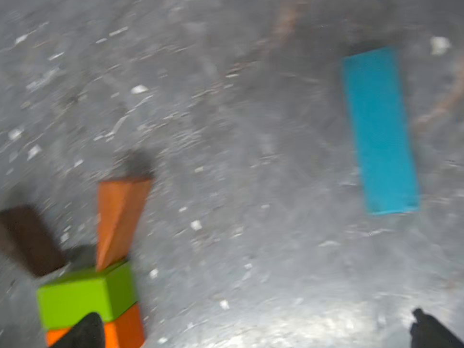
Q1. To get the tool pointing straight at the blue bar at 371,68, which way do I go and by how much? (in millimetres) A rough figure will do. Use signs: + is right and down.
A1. [63, -39]

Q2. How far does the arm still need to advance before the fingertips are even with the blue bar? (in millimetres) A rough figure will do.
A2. 131

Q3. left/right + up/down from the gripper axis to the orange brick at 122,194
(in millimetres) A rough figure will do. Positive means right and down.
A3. [-98, 38]

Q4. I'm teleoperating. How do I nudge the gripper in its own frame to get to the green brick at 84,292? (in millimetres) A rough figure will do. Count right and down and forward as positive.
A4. [-127, 99, 95]

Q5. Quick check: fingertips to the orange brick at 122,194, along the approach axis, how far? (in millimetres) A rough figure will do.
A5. 118

